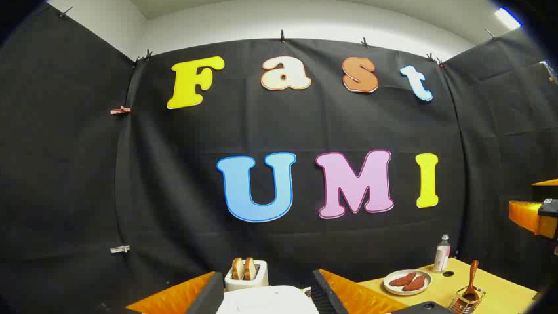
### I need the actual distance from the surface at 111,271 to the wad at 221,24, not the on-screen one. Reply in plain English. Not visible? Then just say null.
null

### Could you estimate how much farther the surface at 194,272 is from the camera than the toaster at 246,275? Reply in plain English. Not visible? Then just say null.
The gap is 8.1 inches.

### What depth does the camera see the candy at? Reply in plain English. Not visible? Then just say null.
null

